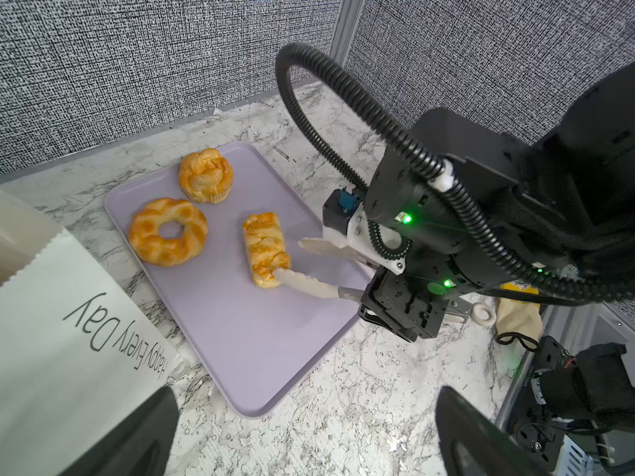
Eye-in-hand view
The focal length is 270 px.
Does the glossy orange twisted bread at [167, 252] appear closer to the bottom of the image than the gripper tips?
No.
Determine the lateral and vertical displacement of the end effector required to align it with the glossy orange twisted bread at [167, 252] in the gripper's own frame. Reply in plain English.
The sideways and vertical offset from the gripper's axis to the glossy orange twisted bread at [167, 252] is 7.2 inches left and 3.3 inches down.
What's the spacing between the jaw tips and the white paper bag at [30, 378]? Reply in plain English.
Around 5.1 inches, I'd say.
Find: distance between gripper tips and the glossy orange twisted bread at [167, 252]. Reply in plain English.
The glossy orange twisted bread at [167, 252] is 13.1 inches away.
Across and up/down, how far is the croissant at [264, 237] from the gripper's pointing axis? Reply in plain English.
The alignment correction needed for the croissant at [264, 237] in the gripper's frame is 2.1 inches left and 3.0 inches down.
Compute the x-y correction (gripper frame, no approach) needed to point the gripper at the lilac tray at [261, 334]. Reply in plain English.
The in-plane displacement from the gripper axis to the lilac tray at [261, 334] amounts to 2.1 inches left and 7.0 inches down.
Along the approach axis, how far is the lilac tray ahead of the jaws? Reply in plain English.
8.6 inches forward.
